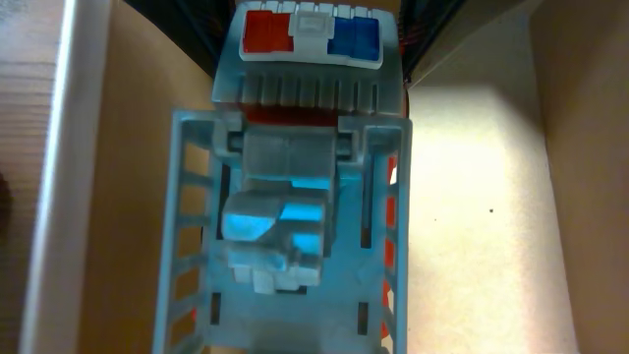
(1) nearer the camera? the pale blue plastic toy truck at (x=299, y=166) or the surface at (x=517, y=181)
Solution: The pale blue plastic toy truck at (x=299, y=166), it seems.
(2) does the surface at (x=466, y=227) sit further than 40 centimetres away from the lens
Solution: No
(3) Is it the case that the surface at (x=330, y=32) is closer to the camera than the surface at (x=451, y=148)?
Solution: Yes
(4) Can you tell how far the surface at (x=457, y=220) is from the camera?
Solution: Around 16.7 centimetres.
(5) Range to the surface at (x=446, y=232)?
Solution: 16.6 centimetres, roughly.
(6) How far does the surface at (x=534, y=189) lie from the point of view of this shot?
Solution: 16.8 centimetres from the camera.
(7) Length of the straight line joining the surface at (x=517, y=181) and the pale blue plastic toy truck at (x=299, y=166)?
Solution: They're about 14.8 centimetres apart.
